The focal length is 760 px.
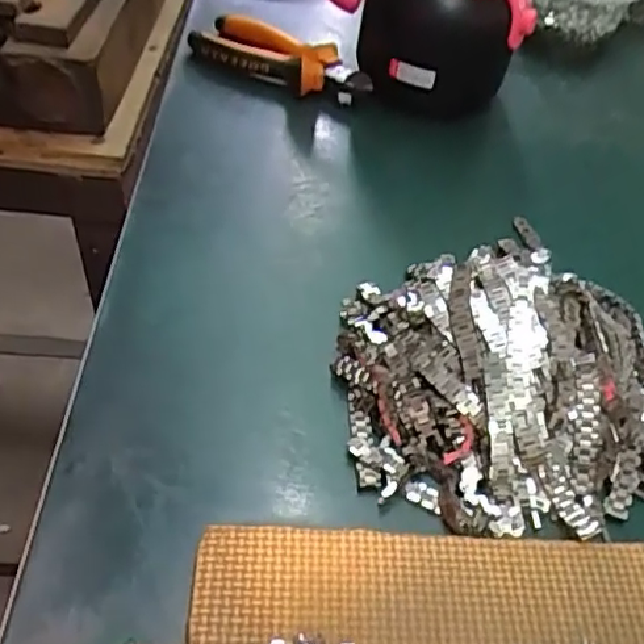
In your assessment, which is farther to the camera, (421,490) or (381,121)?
(381,121)

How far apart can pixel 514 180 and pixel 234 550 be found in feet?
1.10

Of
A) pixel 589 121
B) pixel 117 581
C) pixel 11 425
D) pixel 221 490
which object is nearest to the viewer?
pixel 117 581

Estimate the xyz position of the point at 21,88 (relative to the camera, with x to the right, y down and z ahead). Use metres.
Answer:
(-0.198, -0.154, 0.501)

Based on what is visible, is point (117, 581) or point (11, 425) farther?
point (11, 425)

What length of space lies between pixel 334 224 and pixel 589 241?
0.18m

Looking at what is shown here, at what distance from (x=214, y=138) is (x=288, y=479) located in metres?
0.26

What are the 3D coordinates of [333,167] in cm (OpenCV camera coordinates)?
(0.8, -10.9, 53.4)

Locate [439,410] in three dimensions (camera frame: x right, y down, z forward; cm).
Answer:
(5.7, 4.3, 37.0)

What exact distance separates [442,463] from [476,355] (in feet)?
0.18

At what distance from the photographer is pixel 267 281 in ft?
1.46

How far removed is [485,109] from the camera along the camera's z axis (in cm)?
58.2

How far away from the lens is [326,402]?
1.293 feet

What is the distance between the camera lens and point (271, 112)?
0.55 m

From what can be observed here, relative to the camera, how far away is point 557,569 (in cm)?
34.0

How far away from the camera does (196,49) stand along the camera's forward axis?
588 millimetres

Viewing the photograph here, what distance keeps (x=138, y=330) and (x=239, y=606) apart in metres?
0.17

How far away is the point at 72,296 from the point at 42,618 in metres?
1.09

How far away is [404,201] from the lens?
52.5 centimetres

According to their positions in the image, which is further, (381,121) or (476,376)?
(381,121)

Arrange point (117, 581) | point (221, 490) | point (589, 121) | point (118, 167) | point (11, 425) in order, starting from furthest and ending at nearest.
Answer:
point (11, 425), point (589, 121), point (118, 167), point (221, 490), point (117, 581)

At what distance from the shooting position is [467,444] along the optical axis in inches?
14.43

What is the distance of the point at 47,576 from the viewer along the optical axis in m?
0.32
